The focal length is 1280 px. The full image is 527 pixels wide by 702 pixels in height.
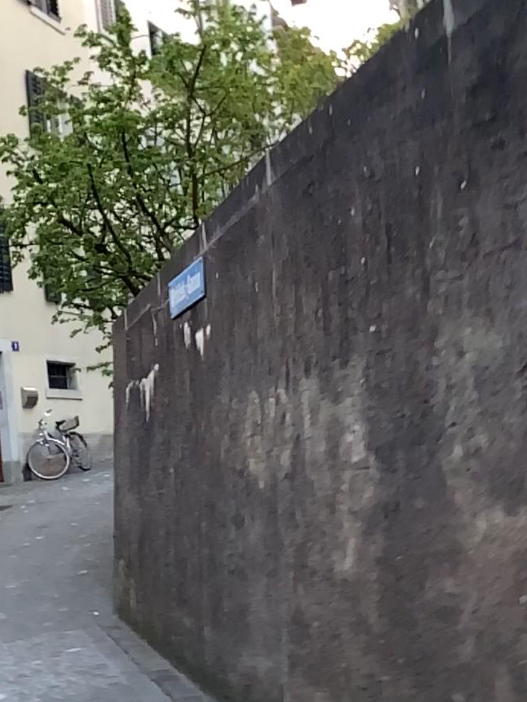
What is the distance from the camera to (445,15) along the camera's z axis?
12.4 ft

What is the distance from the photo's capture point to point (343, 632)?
4.52 metres

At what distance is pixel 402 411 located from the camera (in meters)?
4.05

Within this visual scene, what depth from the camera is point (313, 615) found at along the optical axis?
4.80 m

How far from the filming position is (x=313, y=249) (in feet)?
16.0

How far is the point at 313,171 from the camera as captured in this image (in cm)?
489

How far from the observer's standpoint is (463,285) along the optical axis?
12.0ft

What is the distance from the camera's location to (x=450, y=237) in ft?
12.3
